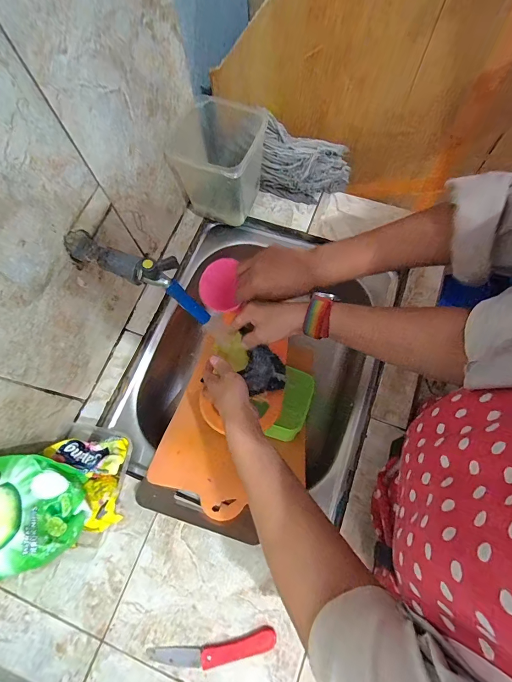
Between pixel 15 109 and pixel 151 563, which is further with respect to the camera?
pixel 151 563

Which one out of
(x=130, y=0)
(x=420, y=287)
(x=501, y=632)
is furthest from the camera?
(x=420, y=287)

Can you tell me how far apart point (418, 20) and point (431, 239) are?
38.3cm

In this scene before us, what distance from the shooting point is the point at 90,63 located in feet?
1.124

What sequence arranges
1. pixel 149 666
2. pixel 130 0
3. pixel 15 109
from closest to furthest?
pixel 15 109
pixel 130 0
pixel 149 666

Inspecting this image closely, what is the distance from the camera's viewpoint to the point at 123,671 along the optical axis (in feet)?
1.378

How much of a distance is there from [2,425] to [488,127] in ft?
3.338

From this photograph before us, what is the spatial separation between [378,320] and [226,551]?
37.1 centimetres

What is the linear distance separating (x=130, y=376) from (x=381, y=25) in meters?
0.668

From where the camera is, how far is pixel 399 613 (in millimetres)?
248

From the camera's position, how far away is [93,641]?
0.436 metres

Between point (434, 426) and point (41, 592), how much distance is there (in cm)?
54.6

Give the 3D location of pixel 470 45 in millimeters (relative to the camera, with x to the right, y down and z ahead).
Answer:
(350, -483, 546)

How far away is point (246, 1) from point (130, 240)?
558mm

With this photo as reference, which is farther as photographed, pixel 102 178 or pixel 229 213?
pixel 229 213

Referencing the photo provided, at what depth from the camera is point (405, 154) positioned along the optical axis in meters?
0.722

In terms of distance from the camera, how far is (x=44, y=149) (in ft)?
1.072

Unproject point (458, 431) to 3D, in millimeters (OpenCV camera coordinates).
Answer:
(157, 71, 260)

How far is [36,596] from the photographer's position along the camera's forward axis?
454 millimetres

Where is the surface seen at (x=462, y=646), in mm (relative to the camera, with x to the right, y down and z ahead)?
(119, 176, 193)

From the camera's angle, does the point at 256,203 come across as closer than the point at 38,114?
No

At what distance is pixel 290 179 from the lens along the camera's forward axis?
2.033 ft

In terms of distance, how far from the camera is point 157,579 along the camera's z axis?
1.494ft
